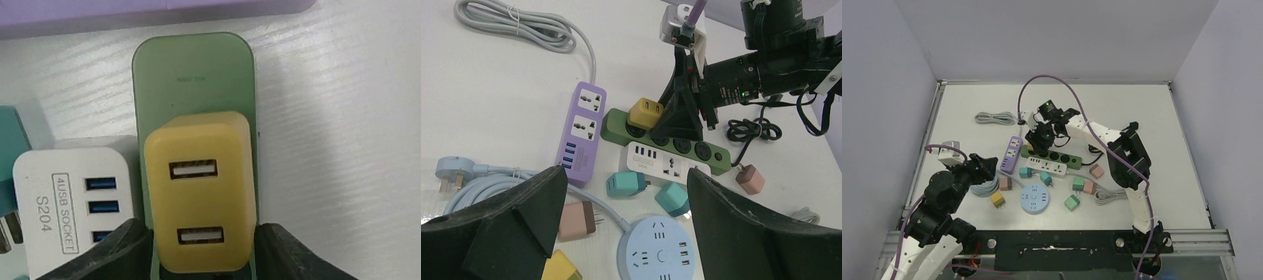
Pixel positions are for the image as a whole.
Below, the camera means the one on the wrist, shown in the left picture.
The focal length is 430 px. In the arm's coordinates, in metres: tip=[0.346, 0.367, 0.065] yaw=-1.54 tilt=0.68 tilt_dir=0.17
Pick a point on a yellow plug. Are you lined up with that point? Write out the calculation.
Yellow plug: at (196, 191)
Going straight down, the gripper lands at: (201, 225)
Offset right in the picture ≈ 0.002 m
Offset up in the picture ≈ 0.019 m
Picture right, in the arm's axes = (cos(yaw), sin(yaw)) = (cos(-1.54), sin(-1.54)) = (0.031, -1.000)
Picture up, in the arm's axes = (-sin(yaw), cos(yaw)) = (1.000, 0.031)
Move = offset right * picture right + offset up * picture up = 0.002 * (0.031, -1.000) + 0.019 * (1.000, 0.031) = (0.019, -0.001) m
Target = tip + move = (0.346, 0.367) + (0.019, -0.001) = (0.365, 0.366) m
Distance to move = sqrt(0.019^2 + (-0.001)^2) = 0.019 m
Lined up (within 0.02 m)? 0.019 < 0.02, so yes
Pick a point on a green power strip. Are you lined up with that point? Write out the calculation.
Green power strip: at (191, 77)
Going straight down, the gripper lands at: (201, 225)
Offset right in the picture ≈ -0.006 m
Offset up in the picture ≈ 0.051 m
Picture right, in the arm's axes = (cos(yaw), sin(yaw)) = (cos(-1.54), sin(-1.54)) = (0.031, -1.000)
Picture up, in the arm's axes = (-sin(yaw), cos(yaw)) = (1.000, 0.031)
Move = offset right * picture right + offset up * picture up = -0.006 * (0.031, -1.000) + 0.051 * (1.000, 0.031) = (0.051, 0.008) m
Target = tip + move = (0.346, 0.367) + (0.051, 0.008) = (0.397, 0.375) m
Distance to move = sqrt(0.051^2 + 0.008^2) = 0.052 m
Lined up (within 0.02 m)? 0.052 >= 0.02, so no
